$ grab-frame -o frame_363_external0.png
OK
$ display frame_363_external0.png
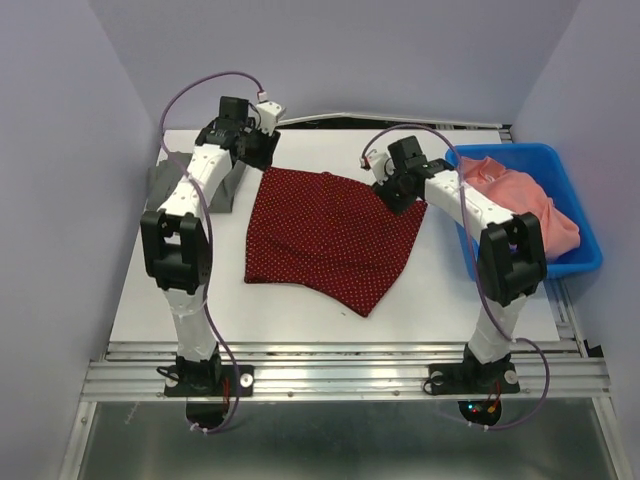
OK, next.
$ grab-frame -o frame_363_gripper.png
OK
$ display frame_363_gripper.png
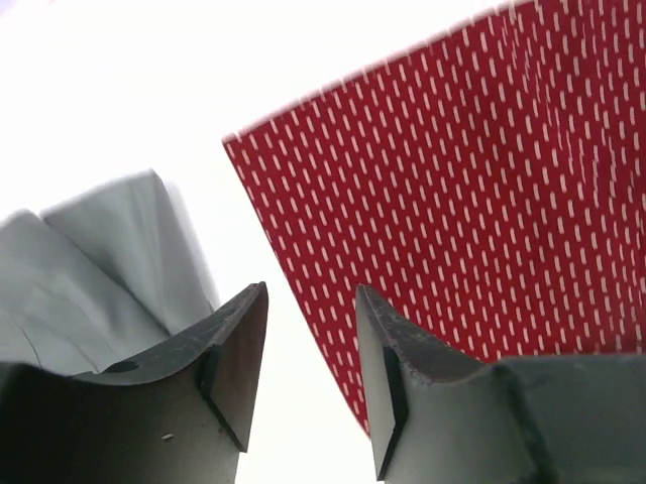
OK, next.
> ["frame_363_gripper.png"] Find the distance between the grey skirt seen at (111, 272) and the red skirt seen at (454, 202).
25.6 cm
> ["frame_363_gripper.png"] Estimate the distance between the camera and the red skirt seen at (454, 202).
28.0 cm
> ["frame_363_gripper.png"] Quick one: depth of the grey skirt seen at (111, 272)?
29.1 cm
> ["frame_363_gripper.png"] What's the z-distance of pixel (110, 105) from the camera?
31.5 cm
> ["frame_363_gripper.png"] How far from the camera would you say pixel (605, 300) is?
27.8 cm
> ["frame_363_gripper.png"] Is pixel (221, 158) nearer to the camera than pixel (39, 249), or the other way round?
pixel (39, 249)
